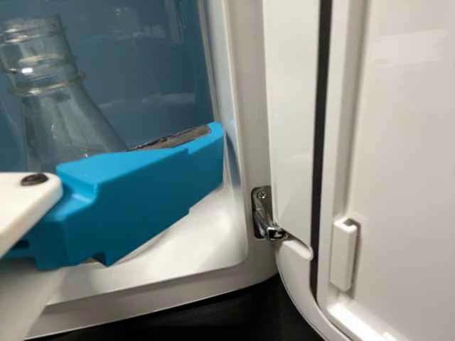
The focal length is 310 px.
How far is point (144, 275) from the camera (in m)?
0.187
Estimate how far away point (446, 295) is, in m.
0.099
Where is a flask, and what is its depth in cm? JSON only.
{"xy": [57, 99], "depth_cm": 17.3}
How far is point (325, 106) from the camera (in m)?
0.107
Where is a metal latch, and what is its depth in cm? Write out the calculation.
Location: (266, 221)
Opposite edges: (253, 189), (275, 241)
Size in the image = √((275 − 253)² + (241 − 189)²) = 56 px
True size ≈ 2.9 cm
Depth = focal length × true size / size in the image = 310 × 2.9 / 56 = 16.1 cm
